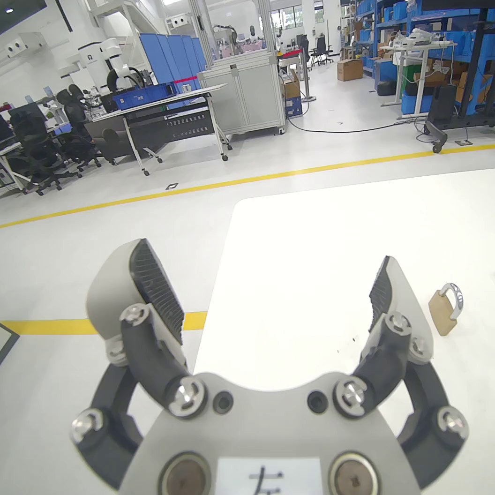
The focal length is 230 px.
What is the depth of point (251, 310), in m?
0.331
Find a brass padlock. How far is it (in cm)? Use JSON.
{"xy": [444, 315], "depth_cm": 25.0}
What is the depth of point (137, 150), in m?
2.822
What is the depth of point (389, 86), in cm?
360.6
